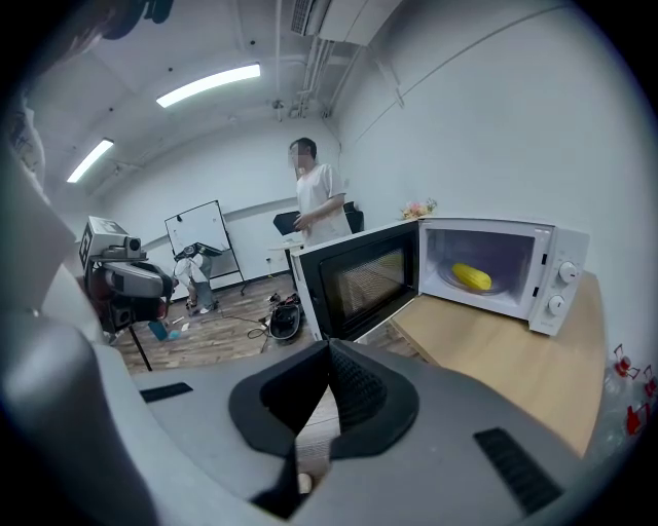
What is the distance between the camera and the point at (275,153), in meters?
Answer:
2.44 m
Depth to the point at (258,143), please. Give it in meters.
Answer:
2.30 m
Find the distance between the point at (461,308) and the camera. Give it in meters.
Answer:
0.37 m
